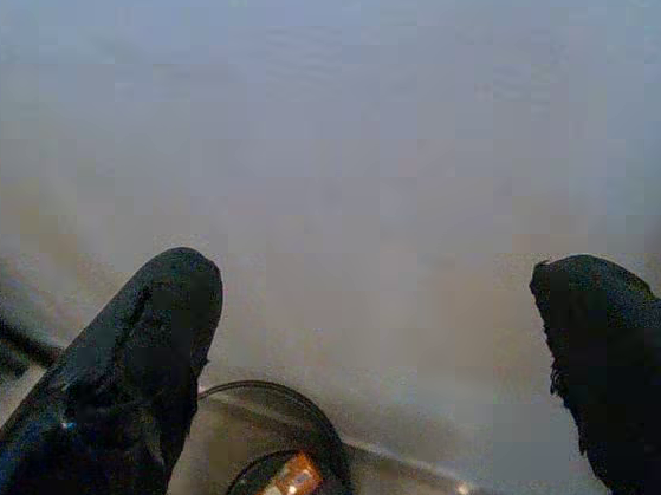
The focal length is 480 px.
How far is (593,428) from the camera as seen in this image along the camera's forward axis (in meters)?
0.080

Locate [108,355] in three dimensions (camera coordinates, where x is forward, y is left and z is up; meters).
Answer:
(0.065, 0.030, -0.014)

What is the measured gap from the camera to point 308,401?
56.0cm

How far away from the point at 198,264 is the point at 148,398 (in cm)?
3.1

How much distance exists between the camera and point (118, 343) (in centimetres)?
6.7

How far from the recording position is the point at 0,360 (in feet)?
2.875

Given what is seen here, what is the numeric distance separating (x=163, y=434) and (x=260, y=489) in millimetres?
660

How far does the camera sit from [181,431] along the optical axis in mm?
75

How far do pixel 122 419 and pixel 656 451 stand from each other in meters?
0.073

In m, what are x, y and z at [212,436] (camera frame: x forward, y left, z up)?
(0.703, 0.170, -0.272)

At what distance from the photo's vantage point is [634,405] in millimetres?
72

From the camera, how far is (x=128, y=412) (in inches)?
2.55

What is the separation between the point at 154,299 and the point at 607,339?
74 millimetres

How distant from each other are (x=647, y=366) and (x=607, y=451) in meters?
0.017

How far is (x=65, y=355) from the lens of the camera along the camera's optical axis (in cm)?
6.7

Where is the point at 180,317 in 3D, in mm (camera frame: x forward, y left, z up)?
(81, 25, -12)

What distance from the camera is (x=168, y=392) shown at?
0.072 meters
